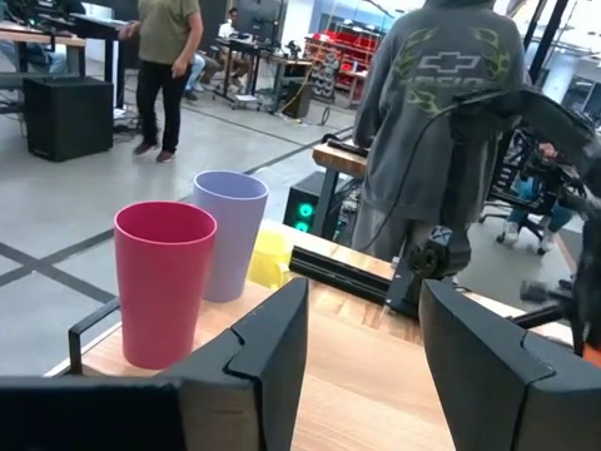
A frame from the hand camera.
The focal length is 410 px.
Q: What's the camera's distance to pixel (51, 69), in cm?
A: About 360.1cm.
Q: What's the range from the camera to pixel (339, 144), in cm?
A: About 200.2cm.
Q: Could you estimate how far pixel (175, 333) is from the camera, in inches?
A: About 13.9in.
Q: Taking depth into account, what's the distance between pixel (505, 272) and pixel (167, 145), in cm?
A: About 296.7cm.
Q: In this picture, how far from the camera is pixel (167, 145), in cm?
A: About 365.5cm.
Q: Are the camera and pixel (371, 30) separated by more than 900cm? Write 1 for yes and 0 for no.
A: 0
